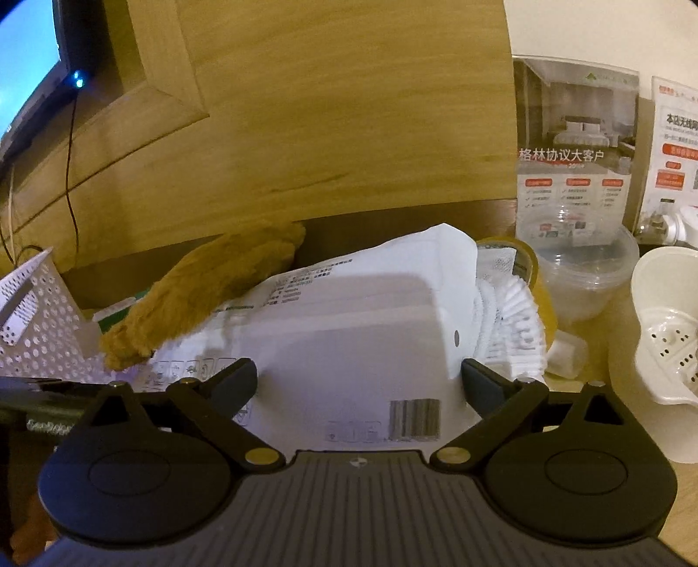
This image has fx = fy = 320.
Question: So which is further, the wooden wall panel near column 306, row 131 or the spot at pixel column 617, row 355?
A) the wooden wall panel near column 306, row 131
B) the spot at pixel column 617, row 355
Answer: A

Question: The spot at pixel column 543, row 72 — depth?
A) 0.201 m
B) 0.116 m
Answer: A

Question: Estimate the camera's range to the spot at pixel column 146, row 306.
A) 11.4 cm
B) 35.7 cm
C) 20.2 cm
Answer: C

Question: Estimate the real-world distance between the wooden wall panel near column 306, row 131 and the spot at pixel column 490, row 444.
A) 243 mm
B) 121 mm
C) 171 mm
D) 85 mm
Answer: A

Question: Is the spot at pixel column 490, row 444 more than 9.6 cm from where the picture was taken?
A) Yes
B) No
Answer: B

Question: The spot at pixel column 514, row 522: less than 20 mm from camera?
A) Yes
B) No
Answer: B

